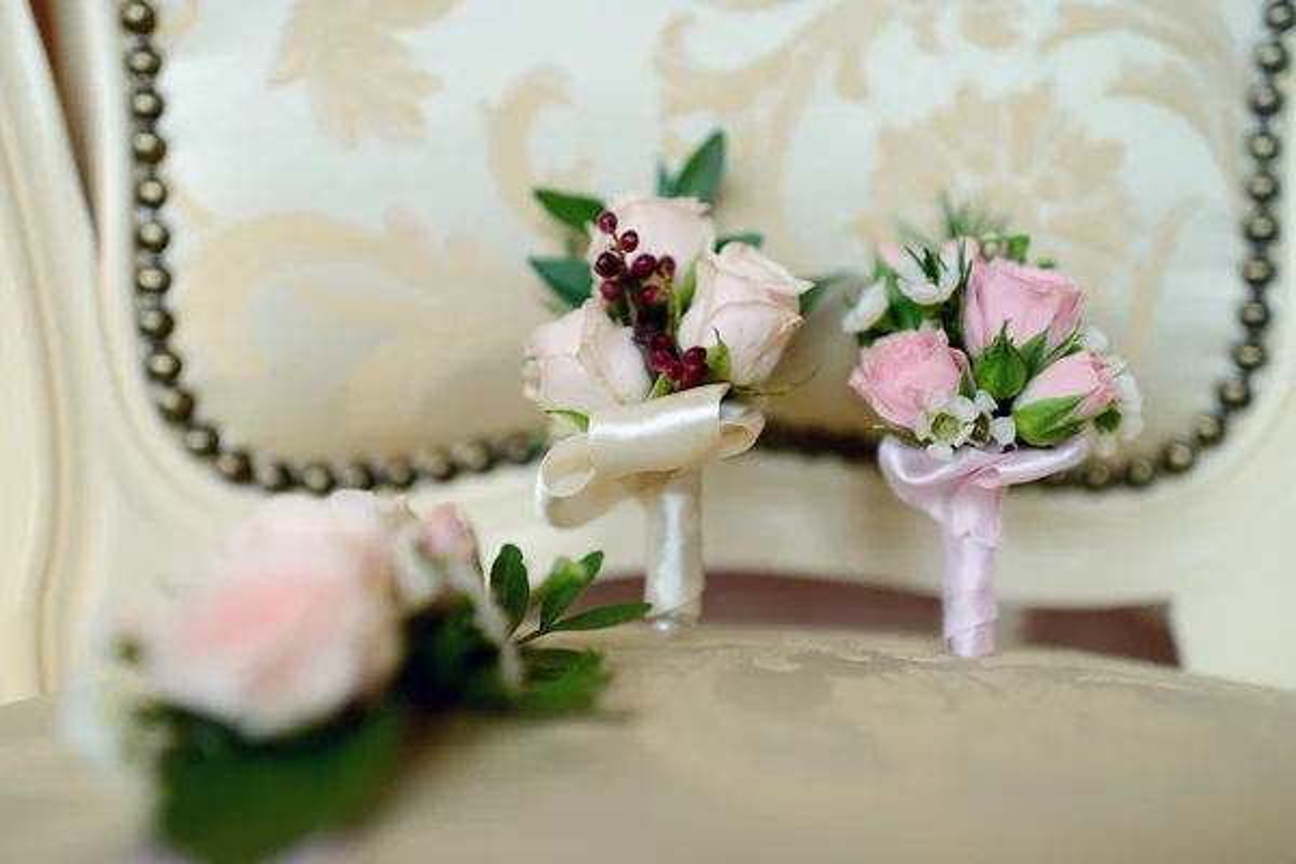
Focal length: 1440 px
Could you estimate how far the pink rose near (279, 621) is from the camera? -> about 220 millimeters
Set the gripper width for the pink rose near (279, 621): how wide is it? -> about 42 millimeters
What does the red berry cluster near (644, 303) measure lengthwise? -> about 44 millimeters
